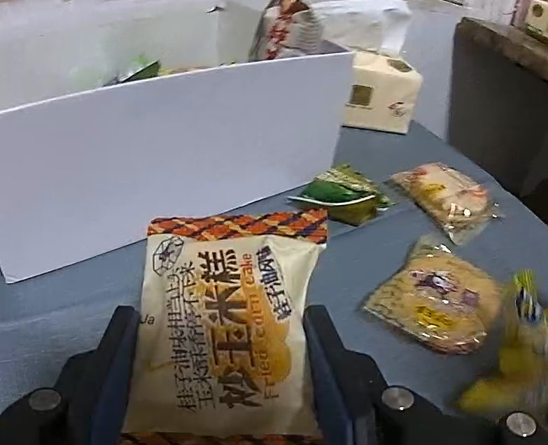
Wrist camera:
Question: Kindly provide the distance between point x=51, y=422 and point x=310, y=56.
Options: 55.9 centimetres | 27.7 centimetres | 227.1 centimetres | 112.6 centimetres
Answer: 27.7 centimetres

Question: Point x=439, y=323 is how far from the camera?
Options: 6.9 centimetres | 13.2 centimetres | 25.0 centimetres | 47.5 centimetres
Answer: 25.0 centimetres

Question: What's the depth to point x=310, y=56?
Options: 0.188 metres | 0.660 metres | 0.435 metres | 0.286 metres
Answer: 0.286 metres

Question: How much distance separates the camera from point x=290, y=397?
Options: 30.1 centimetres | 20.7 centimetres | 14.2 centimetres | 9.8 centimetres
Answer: 9.8 centimetres

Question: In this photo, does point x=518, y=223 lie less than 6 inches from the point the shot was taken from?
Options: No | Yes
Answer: No

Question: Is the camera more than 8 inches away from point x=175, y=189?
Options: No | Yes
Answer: Yes

